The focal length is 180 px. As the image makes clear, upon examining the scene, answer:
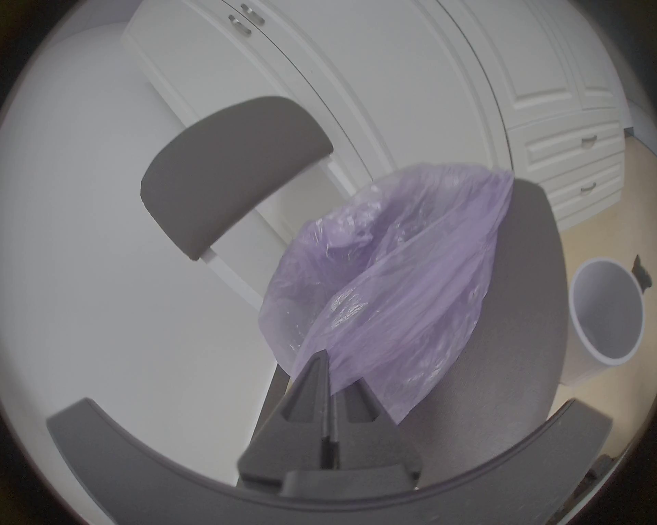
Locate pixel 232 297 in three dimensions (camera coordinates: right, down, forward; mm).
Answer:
(-379, 135, 645)

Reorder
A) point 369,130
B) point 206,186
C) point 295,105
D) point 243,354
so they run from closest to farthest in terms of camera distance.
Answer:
point 206,186
point 295,105
point 369,130
point 243,354

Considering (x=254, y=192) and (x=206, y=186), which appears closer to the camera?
(x=206, y=186)

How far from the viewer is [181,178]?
0.217 m

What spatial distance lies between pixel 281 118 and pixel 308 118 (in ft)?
0.220

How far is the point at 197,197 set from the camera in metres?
0.233

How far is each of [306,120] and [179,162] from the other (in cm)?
27.5

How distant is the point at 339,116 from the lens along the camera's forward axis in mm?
360

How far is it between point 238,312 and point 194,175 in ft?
1.838

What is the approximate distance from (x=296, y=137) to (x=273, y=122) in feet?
0.185

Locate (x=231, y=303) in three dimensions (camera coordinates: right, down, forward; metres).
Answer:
(-0.382, 0.157, 0.636)

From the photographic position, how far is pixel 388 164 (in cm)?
41.9

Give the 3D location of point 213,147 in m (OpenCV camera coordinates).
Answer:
(-0.200, -0.202, 0.239)

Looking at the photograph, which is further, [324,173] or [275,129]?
[324,173]

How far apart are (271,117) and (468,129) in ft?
1.529

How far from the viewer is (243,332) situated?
637 millimetres

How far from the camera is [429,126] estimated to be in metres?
0.327

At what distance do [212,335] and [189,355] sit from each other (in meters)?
0.110

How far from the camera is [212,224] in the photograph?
0.251 metres

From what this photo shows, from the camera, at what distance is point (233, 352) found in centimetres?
57.2

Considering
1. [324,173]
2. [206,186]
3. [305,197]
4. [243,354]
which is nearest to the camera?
[206,186]

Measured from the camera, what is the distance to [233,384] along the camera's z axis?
51.9 cm

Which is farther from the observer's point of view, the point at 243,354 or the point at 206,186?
the point at 243,354
